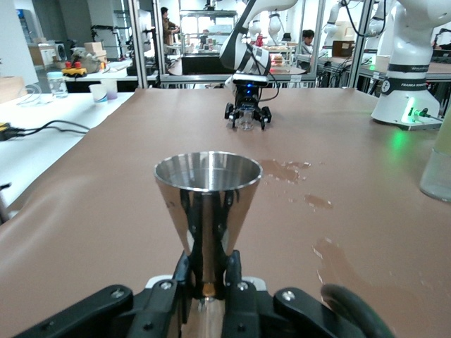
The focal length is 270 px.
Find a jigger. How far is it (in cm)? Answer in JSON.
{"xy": [185, 179], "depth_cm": 13.1}
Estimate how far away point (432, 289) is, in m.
0.321
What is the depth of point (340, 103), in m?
1.187
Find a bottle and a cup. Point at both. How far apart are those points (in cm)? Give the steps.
Bottle: at (55, 77), depth ≈ 131.2 cm
Cup: at (97, 89), depth ≈ 117.0 cm
Gap across the image ≈ 29.3 cm
Depth gap = 131.2 - 117.0 = 14.2 cm
Straight-line distance = √(gap across the image² + depth gap²) = √(29.3² + 14.2²) = 32.6 cm
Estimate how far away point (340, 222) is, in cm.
43.6
